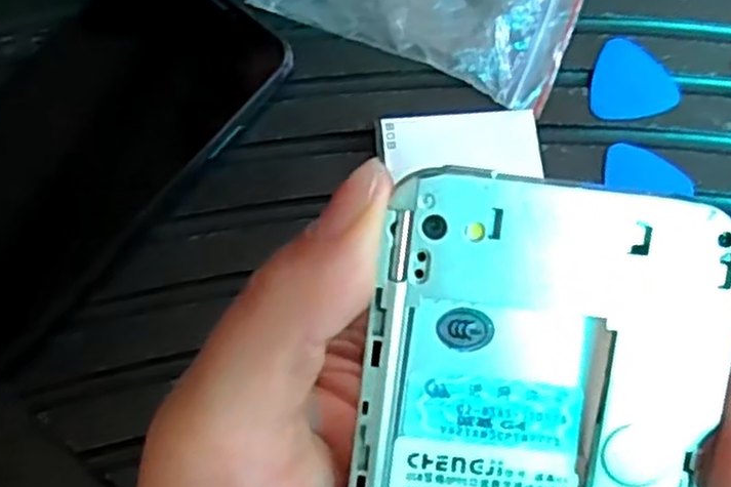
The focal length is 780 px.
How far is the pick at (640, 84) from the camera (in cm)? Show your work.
Edge pixels: (588, 90), (680, 90)
Actual size ≈ 3.2 cm
Apparent size = 680 - 588 = 92 px
Depth = focal length × actual size / apparent size = 780 × 3.2 / 92 = 27.1 cm
